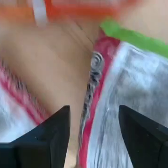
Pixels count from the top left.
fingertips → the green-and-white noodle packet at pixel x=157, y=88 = 5 cm.
